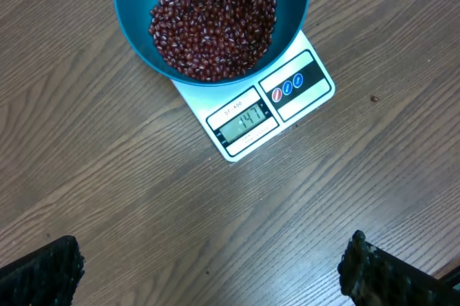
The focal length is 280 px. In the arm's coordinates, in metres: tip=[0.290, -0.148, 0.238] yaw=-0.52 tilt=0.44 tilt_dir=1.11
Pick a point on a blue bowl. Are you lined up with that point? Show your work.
Blue bowl: at (141, 43)
Spot straight below the gripper: (221, 179)
Error right in the picture ≈ -0.076 m
Error up in the picture ≈ 0.137 m
Picture right, in the arm's axes = (cos(yaw), sin(yaw)) = (cos(-0.52), sin(-0.52)) = (0.868, -0.497)
Picture up, in the arm's axes = (-sin(yaw), cos(yaw)) = (0.497, 0.868)
Move = error right * picture right + error up * picture up = -0.076 * (0.868, -0.497) + 0.137 * (0.497, 0.868) = (0.002, 0.157) m
Target = tip + move = (0.290, -0.148) + (0.002, 0.157) = (0.292, 0.009) m
Distance to move = sqrt(0.002^2 + 0.157^2) = 0.157 m
Lined up (within 0.02 m)? 0.157 >= 0.02, so no
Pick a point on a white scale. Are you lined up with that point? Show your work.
White scale: at (245, 111)
Spot straight below the gripper: (221, 179)
Error right in the picture ≈ 0.026 m
Error up in the picture ≈ 0.081 m
Picture right, in the arm's axes = (cos(yaw), sin(yaw)) = (cos(-0.52), sin(-0.52)) = (0.868, -0.497)
Picture up, in the arm's axes = (-sin(yaw), cos(yaw)) = (0.497, 0.868)
Move = error right * picture right + error up * picture up = 0.026 * (0.868, -0.497) + 0.081 * (0.497, 0.868) = (0.063, 0.057) m
Target = tip + move = (0.290, -0.148) + (0.063, 0.057) = (0.353, -0.091) m
Distance to move = sqrt(0.063^2 + 0.057^2) = 0.085 m
Lined up (within 0.02 m)? 0.085 >= 0.02, so no
